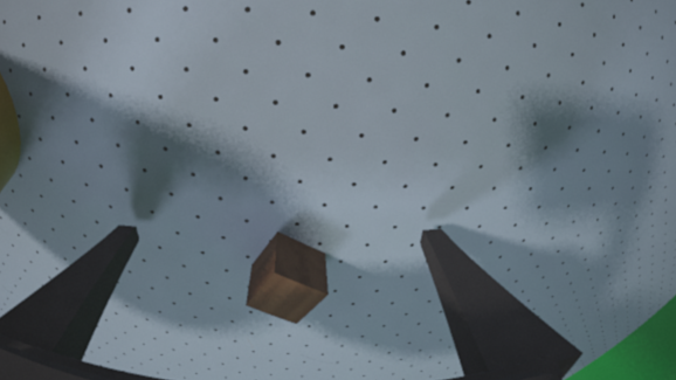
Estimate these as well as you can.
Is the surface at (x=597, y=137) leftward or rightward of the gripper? Right, I think.
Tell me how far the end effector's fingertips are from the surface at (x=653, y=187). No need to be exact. Estimated at 18 centimetres.
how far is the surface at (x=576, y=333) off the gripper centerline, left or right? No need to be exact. It's 18 centimetres right.
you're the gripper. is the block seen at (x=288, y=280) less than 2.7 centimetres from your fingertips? yes
